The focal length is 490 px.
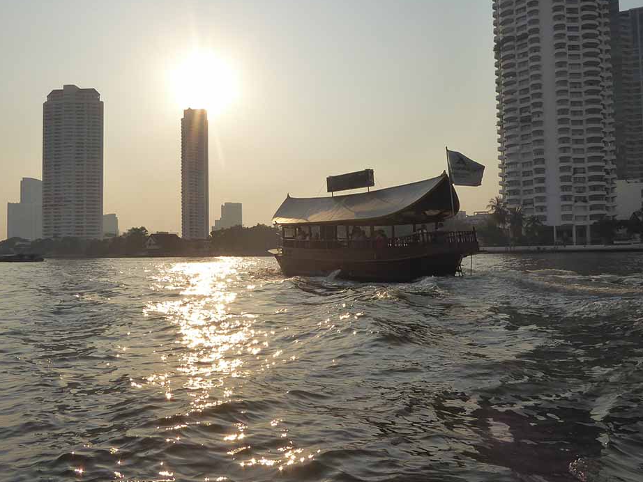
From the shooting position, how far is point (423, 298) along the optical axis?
56.9ft

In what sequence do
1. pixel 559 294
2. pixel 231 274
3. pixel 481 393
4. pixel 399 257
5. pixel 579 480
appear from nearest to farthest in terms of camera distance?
pixel 579 480, pixel 481 393, pixel 559 294, pixel 399 257, pixel 231 274

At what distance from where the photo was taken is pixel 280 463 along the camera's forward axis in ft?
13.7

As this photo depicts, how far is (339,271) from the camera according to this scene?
28477 mm

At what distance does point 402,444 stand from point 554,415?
1824 mm

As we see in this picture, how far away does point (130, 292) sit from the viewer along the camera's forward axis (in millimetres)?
23589

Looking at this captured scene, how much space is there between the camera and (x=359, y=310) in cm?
1408

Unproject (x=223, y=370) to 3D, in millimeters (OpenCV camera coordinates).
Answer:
(-1503, 1988, 7552)

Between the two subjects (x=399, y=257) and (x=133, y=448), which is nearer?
(x=133, y=448)

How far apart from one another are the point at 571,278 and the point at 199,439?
24095 millimetres

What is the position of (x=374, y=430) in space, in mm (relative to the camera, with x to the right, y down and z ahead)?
(526, 1884, 4991)

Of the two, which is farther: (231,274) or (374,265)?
(231,274)

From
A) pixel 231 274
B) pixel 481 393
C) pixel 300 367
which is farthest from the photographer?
pixel 231 274

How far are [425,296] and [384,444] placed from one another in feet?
45.2

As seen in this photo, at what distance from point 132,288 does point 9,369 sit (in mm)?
19534

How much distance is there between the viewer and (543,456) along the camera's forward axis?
4235mm

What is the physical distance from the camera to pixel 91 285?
91.9 ft

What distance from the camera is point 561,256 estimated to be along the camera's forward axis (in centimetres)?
6945

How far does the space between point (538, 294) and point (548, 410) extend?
13110mm

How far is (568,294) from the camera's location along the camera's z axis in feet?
55.8

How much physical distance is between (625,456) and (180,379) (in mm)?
5314

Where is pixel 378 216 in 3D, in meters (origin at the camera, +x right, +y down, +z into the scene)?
(2.83, -1.24, 24.83)

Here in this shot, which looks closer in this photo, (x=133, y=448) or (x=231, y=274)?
(x=133, y=448)
